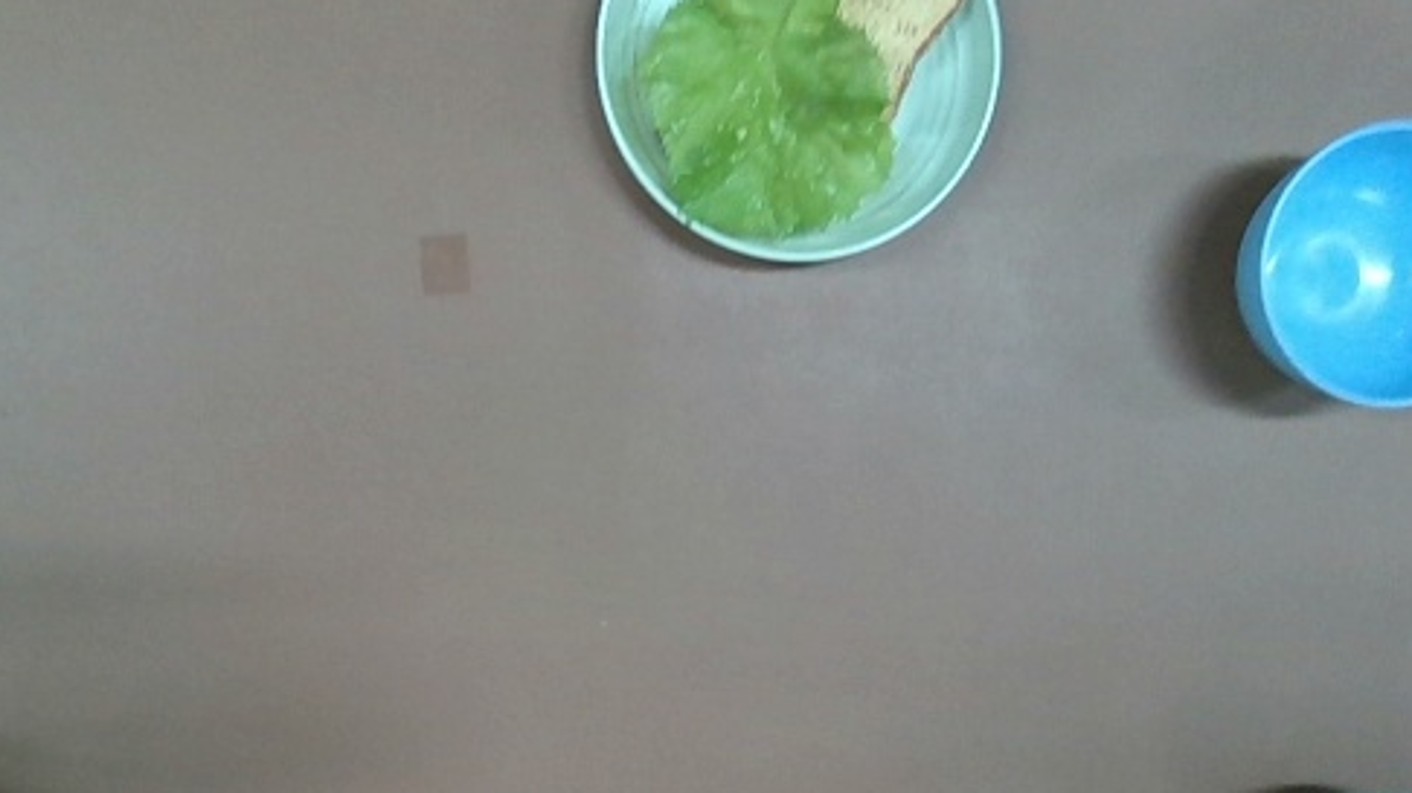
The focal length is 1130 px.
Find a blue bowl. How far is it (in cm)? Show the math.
Pixel: (1358, 248)
Edge pixels: (1353, 132), (1353, 402)
Size in the image = 402 − 132 = 270 px
Physical size ≈ 12.9 cm
Depth = focal length × physical size / size in the image = 1130 × 12.9 / 270 = 54.0 cm
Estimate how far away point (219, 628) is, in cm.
58.3
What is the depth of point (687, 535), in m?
0.585
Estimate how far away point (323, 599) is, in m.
0.583
